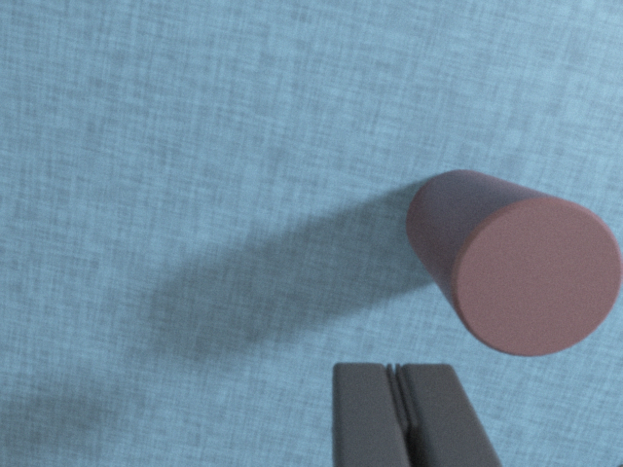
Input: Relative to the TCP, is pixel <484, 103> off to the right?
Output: yes
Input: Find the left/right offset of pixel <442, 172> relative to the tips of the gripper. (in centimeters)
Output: For pixel <442, 172>: 2.8 cm right.
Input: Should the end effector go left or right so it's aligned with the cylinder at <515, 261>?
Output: The cylinder at <515, 261>? right.
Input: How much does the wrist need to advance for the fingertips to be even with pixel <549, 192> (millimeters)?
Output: That'd be 76 mm.
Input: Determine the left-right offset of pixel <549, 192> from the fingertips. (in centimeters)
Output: 7.1 cm right.
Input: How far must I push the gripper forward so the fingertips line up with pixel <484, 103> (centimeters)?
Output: Estimated 7.7 cm.
